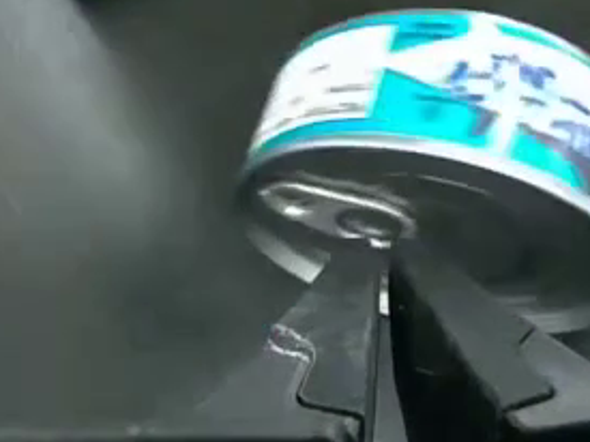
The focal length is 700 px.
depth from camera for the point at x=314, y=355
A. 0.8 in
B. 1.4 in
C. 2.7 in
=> C. 2.7 in
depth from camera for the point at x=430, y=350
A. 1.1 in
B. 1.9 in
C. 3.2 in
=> C. 3.2 in
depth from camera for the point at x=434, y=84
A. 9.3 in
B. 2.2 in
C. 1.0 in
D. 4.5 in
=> D. 4.5 in
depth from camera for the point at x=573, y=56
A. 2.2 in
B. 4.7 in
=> B. 4.7 in
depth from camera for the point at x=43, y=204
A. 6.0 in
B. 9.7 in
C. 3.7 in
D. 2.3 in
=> B. 9.7 in
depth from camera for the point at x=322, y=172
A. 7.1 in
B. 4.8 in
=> B. 4.8 in
